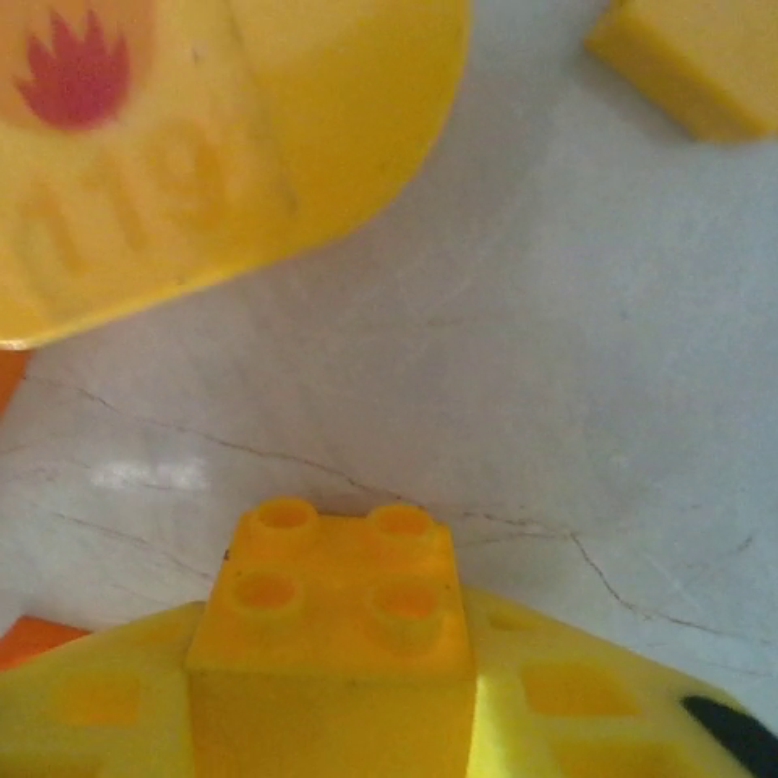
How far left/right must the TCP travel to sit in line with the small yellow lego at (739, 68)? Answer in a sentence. The lateral shift required before the jaws line up with the small yellow lego at (739, 68) is 38 mm right.
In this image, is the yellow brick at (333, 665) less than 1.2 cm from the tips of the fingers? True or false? False.
